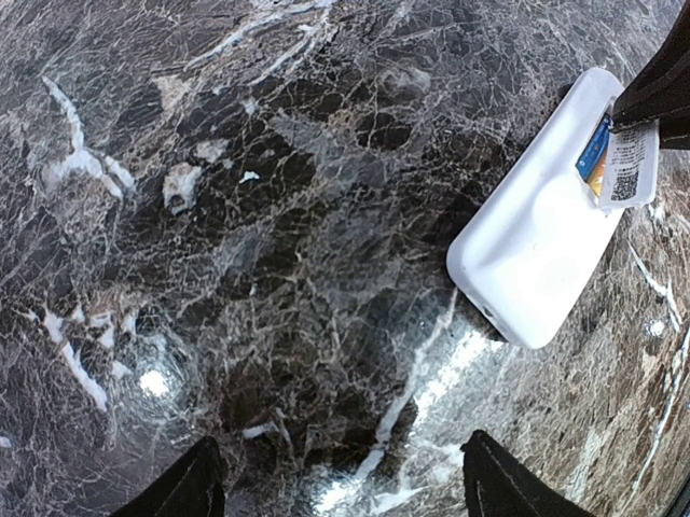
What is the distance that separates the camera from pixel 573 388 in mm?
127

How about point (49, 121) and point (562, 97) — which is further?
point (562, 97)

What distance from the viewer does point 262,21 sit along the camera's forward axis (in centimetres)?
11.8

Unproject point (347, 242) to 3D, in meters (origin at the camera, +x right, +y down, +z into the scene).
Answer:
(0.004, -0.005, 0.117)

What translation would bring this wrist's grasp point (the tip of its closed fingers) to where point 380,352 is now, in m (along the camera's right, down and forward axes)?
(0.012, -0.024, 0.023)

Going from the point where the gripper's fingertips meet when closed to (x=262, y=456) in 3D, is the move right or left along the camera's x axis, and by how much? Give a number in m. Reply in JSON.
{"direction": "left", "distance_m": 0.026}

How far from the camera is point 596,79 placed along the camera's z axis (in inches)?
4.79

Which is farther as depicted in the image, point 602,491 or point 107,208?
point 602,491

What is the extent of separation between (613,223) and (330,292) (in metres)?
0.110

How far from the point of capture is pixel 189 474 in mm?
70

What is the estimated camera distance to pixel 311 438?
0.362ft

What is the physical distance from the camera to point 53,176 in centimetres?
10.3

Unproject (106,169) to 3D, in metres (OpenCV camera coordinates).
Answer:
(-0.078, -0.031, 0.106)

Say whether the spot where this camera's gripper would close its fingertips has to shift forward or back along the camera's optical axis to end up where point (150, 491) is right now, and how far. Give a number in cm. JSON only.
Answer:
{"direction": "back", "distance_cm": 3.2}

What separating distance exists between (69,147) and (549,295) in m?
0.172

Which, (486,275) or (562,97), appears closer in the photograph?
(486,275)

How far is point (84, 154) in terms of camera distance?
0.344 feet

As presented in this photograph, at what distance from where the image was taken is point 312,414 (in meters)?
0.111

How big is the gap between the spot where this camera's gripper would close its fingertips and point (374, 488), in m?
0.034

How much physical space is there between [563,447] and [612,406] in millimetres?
35

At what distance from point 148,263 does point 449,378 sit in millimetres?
106

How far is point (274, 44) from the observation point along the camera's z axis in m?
0.118

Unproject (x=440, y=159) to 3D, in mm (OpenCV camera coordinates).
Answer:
(37, -35, 124)

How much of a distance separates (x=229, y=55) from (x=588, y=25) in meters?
0.195

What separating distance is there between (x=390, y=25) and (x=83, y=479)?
8.24 inches
